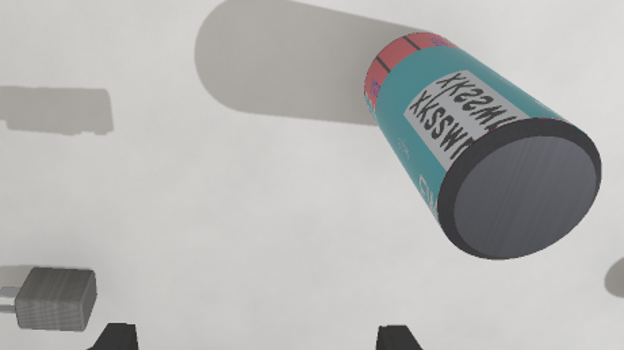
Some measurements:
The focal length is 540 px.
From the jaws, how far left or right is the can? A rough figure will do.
Right by 7 centimeters
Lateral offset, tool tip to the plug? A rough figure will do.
Left by 12 centimeters
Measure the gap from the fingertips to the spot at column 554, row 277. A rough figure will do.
28 centimeters
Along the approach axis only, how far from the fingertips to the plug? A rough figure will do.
13 centimeters
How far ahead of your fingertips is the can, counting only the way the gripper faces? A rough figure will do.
3 centimeters
